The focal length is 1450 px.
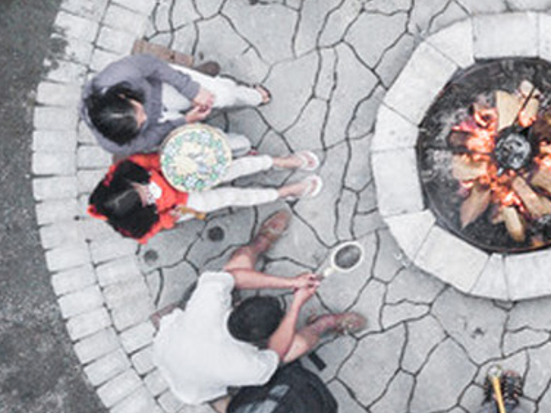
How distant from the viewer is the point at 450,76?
946cm

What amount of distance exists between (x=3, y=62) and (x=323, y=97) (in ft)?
7.31

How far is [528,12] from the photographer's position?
9.45m

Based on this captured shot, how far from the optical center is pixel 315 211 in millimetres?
9838

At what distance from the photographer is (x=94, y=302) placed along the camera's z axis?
33.4 ft

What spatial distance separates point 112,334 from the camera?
1018 centimetres

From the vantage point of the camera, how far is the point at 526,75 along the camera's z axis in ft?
30.9

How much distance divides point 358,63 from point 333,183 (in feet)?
2.71

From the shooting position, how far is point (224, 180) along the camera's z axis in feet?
29.7

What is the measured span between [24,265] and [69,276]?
1.08ft

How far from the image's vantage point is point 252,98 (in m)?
9.65

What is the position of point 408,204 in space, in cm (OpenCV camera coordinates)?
(89, -1, 947)

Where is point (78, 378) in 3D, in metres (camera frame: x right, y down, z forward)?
(-1.30, 1.18, 10.29)

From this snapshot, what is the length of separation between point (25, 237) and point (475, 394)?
10.7ft

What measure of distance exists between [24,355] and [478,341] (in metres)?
3.13

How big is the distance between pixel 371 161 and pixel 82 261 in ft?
6.95

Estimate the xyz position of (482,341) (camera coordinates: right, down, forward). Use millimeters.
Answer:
(1402, 911, 9623)

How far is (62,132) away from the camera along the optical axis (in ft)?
33.4
